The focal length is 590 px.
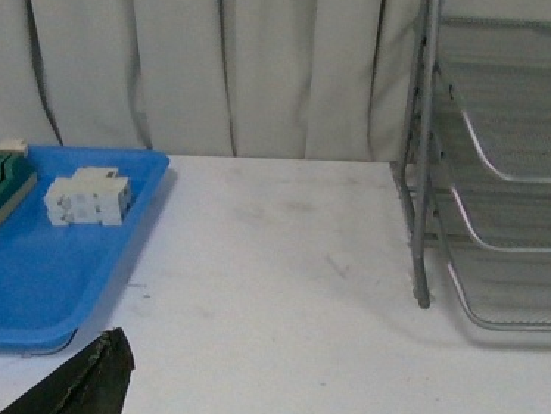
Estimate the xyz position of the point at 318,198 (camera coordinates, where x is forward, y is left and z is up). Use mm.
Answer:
(667, -50, 10)

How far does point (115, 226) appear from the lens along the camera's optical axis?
61.4cm

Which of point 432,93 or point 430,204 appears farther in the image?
point 430,204

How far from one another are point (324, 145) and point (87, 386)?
2.143 feet

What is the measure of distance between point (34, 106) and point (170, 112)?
0.165 metres

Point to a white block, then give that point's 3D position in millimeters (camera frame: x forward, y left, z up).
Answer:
(89, 199), at (605, 188, 7)

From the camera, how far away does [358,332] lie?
477 millimetres

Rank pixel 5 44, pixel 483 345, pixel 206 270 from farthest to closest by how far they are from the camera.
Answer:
pixel 5 44 → pixel 206 270 → pixel 483 345

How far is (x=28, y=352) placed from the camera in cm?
45.6

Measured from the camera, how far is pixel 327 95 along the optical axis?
68.4cm

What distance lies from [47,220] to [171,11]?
259mm

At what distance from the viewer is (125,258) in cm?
57.1

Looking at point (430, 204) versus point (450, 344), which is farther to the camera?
point (430, 204)

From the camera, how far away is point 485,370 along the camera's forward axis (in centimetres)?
43.8

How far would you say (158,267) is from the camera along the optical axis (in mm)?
557

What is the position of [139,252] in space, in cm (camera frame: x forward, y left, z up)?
(57.7, 13.2, -4.4)

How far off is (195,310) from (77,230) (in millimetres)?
180

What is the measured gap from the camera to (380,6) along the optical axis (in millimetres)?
636
